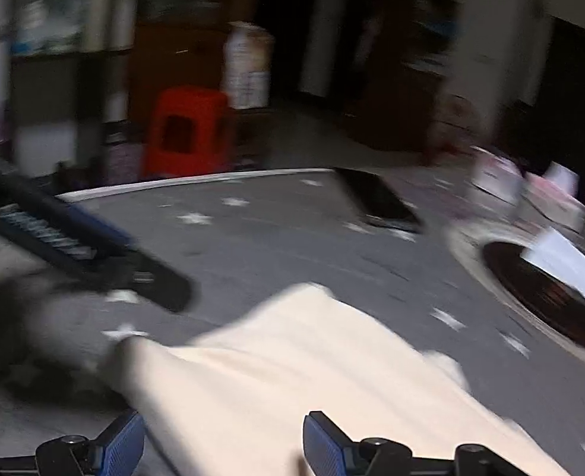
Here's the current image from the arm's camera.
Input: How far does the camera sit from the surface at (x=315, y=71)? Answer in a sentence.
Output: Measured from the camera, the surface at (x=315, y=71) is 484.3 cm away.
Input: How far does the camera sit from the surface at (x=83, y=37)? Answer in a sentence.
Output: Measured from the camera, the surface at (x=83, y=37) is 146.1 cm away.
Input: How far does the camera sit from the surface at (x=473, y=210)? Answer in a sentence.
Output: Measured from the camera, the surface at (x=473, y=210) is 65.2 cm away.
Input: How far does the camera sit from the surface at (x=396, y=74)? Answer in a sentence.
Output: Measured from the camera, the surface at (x=396, y=74) is 368.3 cm away.
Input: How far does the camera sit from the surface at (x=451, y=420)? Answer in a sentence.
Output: Measured from the camera, the surface at (x=451, y=420) is 22.9 cm away.
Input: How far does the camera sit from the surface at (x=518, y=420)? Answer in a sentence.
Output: Measured from the camera, the surface at (x=518, y=420) is 25.6 cm away.
